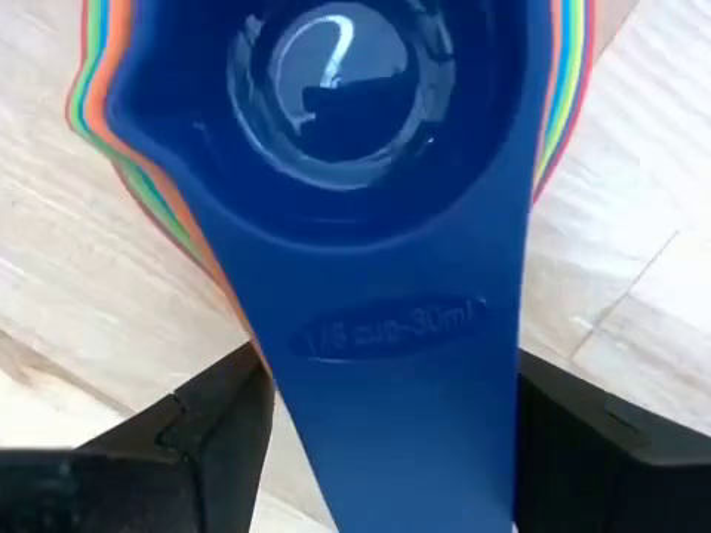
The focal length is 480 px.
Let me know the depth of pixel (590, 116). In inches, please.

around 5 in

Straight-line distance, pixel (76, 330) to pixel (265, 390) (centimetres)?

around 9 cm

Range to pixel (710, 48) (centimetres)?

around 13 cm

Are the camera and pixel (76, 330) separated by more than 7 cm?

yes

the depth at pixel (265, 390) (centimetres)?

around 9 cm

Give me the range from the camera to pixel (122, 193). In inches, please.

around 5 in

